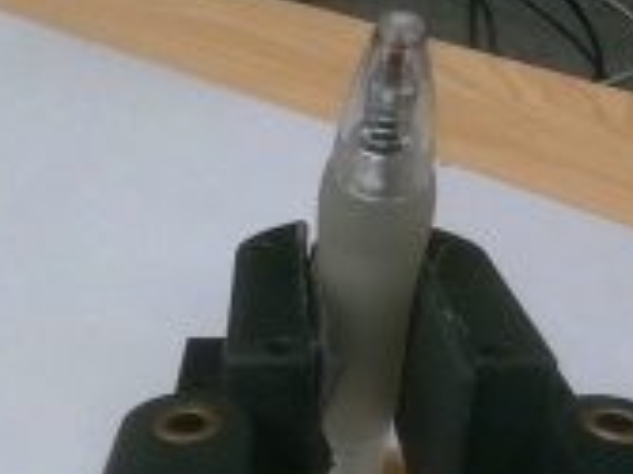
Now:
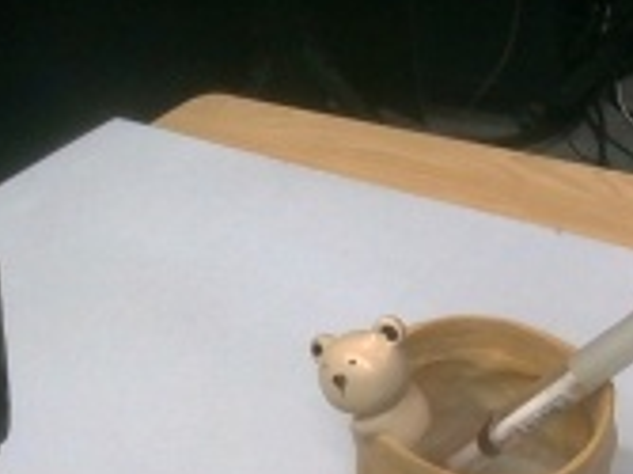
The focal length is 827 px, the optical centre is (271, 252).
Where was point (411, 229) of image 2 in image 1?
[248, 154]
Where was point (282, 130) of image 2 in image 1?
out of view
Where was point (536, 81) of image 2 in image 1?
out of view
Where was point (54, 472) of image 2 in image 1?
out of view
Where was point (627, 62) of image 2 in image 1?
out of view
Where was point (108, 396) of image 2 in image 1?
out of view
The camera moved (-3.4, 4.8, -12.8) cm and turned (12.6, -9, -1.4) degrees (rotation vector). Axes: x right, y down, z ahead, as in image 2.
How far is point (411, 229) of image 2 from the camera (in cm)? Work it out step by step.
Same point in image 1: (248, 154)
Lens distortion: small
Corrected for the turn = (248, 154) rotated by (-12.6, 9, 1.4) degrees = (379, 338)
Disparity in y = 338 - 229 = 109 px
Pixels from centre = 338 - 252 = 86 px
Depth = (focal length * move down - pixels from centre * move ahead) / disparity = (827 * 4.8 - 86 * (-12.8)) / 109 = (3969.6 - (-1100.8)) / 109 = 5070.4 / 109 = 46.5 cm
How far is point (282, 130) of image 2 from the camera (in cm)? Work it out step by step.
Same point in image 1: out of view, so can't triangulate
Estimated depth ≈ 65.1 cm
